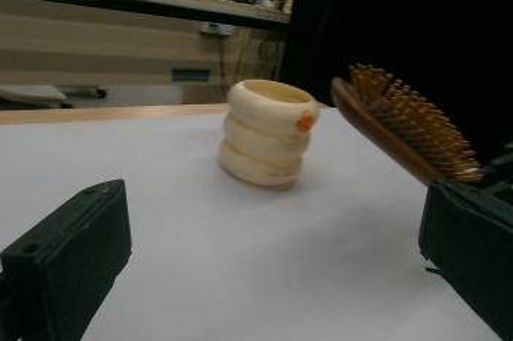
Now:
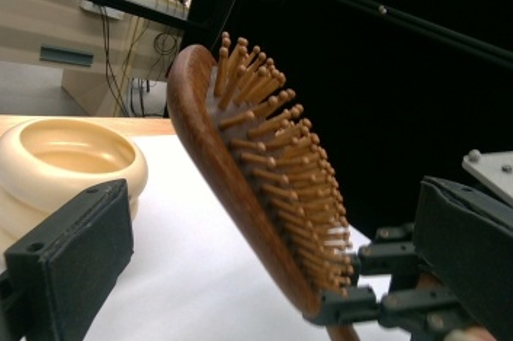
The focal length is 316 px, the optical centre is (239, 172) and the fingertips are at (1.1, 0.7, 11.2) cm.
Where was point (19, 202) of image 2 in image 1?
[246, 126]
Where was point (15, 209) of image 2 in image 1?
[242, 132]
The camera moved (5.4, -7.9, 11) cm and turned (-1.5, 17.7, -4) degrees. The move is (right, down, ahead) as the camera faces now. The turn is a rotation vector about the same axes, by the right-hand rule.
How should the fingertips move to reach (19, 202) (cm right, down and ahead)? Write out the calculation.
In image 1: (246, 126)
Lens distortion: small
Corrected for the turn = (246, 126) rotated by (1.5, -17.7, 4) degrees = (149, 113)
Parallax in x = 149 − 19 = 130 px
Pixels from centre = 149 − 239 = -90 px
Depth = (focal length × move right − pixels from centre × move ahead) / parallax = (316 × 5.4 − (-90) × 11) / 130 = (1706.4 − (-990)) / 130 = 2696.4 / 130 = 20.7 cm
Right of the camera = (x − centre x) × depth / focal length = (19 − 239) × 20.7 / 316 = -14.4 cm
Down from the camera = (y − centre y) × depth / focal length = (202 − 172) × 20.7 / 316 = 2.0 cm
Offset = (right, down, depth) − fingertips = (-14.4, 2.0, 20.7) − (1.1, 0.7, 11.2) = (-15.5, 1.3, 9.5) cm
Between the fingers? no
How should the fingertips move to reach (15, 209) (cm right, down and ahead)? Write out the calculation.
In image 1: (242, 132)
Lens distortion: small
Corrected for the turn = (242, 132) rotated by (1.5, -17.7, 4) degrees = (145, 118)
Parallax in x = 145 − 15 = 130 px
Pixels from centre = 145 − 239 = -94 px
Depth = (focal length × move right − pixels from centre × move ahead) / parallax = (316 × 5.4 − (-94) × 11) / 130 = (1706.4 − (-1034)) / 130 = 2740.4 / 130 = 21.1 cm
Right of the camera = (x − centre x) × depth / focal length = (15 − 239) × 21.1 / 316 = -15.0 cm
Down from the camera = (y − centre y) × depth / focal length = (209 − 172) × 21.1 / 316 = 2.5 cm
Offset = (right, down, depth) − fingertips = (-15.0, 2.5, 21.1) − (1.1, 0.7, 11.2) = (-16.1, 1.8, 9.9) cm
Between the fingers? no
